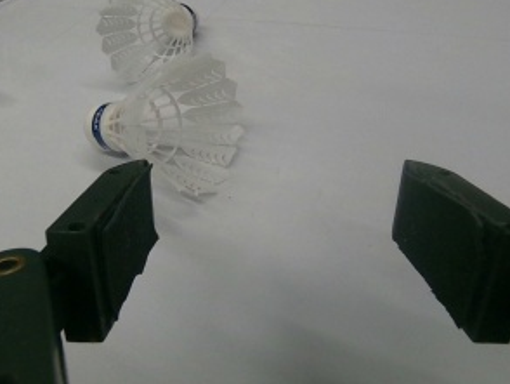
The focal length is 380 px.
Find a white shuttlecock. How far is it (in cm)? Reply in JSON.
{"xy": [146, 26], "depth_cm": 26.4}
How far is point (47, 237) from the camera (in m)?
0.067
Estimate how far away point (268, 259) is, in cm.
15.0
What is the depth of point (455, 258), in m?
0.079
